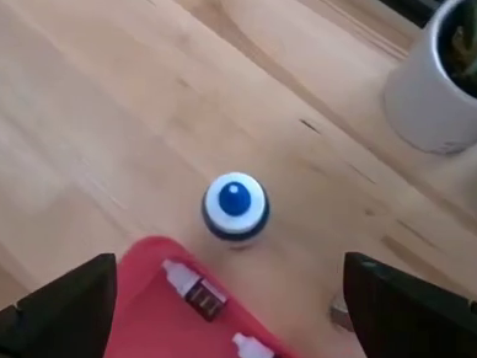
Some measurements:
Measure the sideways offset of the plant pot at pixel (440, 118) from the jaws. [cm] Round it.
13 to the right
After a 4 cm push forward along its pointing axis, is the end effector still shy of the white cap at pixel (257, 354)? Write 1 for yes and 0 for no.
1
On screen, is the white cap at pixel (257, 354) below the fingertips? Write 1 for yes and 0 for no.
1
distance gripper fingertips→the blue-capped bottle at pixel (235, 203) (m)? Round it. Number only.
0.07
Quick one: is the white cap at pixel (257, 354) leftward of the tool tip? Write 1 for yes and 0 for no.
0
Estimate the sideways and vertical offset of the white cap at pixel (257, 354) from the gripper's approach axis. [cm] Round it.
3 to the right, 12 down
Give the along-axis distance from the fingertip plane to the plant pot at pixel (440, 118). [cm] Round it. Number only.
13
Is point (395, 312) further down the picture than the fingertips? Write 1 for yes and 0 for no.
1
